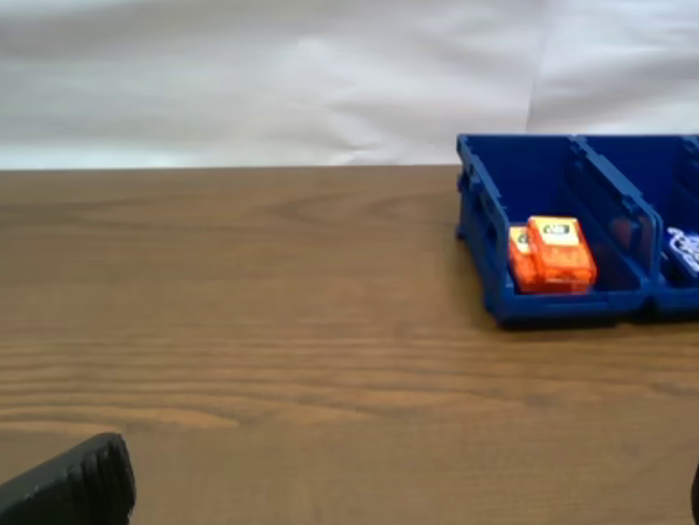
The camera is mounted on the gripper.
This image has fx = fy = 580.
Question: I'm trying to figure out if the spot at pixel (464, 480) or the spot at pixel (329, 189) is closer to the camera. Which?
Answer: The spot at pixel (464, 480) is nearer.

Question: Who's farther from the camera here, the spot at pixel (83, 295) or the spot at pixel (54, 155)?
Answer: It would be the spot at pixel (54, 155).

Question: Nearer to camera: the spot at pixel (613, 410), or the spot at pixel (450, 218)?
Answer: The spot at pixel (613, 410) is in front.

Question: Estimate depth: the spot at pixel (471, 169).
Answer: It's 0.409 metres away.

